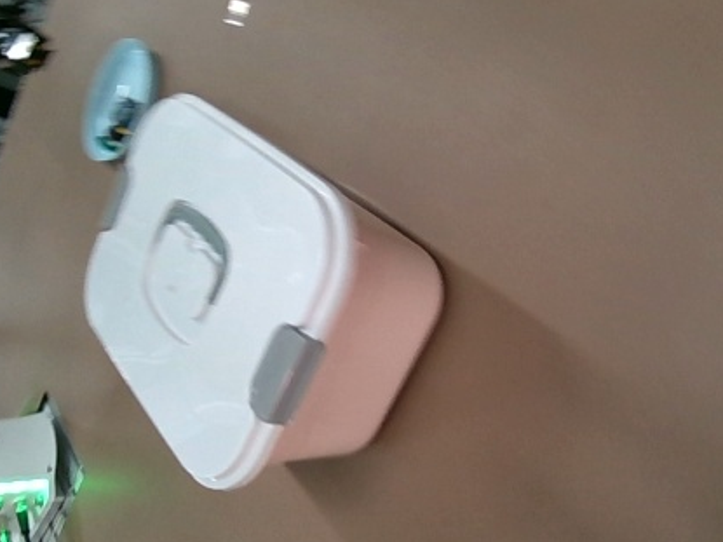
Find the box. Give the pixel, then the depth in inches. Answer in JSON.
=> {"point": [227, 319], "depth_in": 19.9}
